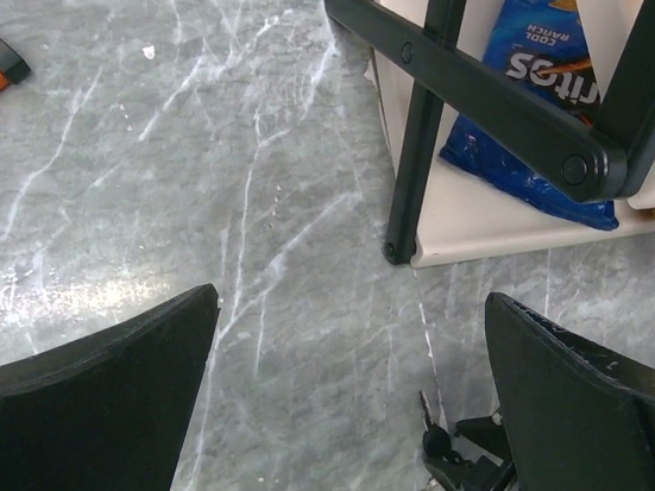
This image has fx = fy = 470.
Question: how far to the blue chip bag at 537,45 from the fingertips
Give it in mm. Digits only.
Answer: 350

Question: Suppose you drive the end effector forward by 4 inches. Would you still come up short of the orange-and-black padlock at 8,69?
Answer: Yes

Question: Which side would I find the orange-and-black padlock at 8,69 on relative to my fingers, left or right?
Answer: left

